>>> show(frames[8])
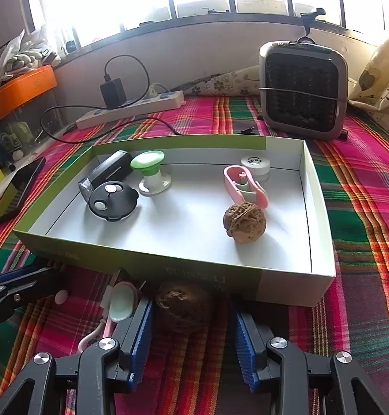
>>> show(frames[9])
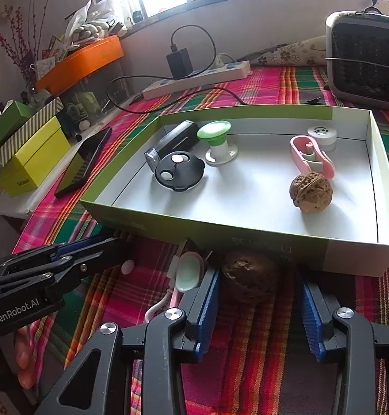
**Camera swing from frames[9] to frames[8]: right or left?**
right

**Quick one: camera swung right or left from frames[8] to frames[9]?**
left

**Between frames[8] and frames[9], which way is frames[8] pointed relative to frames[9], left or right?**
right

